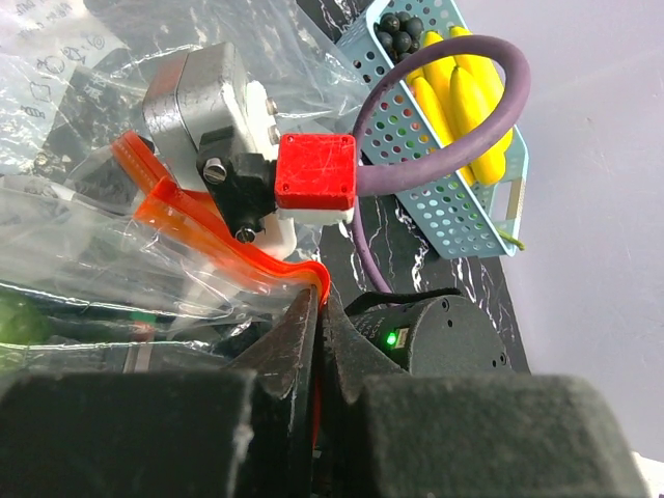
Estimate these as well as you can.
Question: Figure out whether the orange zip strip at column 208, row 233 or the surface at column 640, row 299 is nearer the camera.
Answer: the orange zip strip at column 208, row 233

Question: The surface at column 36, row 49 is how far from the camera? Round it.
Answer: 22 centimeters

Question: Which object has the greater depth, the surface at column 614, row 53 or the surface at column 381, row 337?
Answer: the surface at column 614, row 53

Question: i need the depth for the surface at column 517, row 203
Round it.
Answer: 49 centimeters

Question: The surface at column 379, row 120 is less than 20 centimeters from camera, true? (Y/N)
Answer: N

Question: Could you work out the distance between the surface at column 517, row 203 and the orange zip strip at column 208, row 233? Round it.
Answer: 45 centimeters

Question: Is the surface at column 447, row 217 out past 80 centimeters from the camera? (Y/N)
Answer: N

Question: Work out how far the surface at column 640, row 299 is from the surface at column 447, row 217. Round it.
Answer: 35 centimeters

